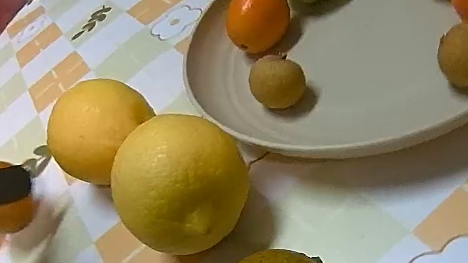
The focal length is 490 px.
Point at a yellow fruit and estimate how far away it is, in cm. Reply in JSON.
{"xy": [180, 174], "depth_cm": 17.4}
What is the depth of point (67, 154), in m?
0.229
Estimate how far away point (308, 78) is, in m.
0.246
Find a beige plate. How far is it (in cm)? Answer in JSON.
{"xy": [364, 45], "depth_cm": 24.4}
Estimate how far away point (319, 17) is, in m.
0.271
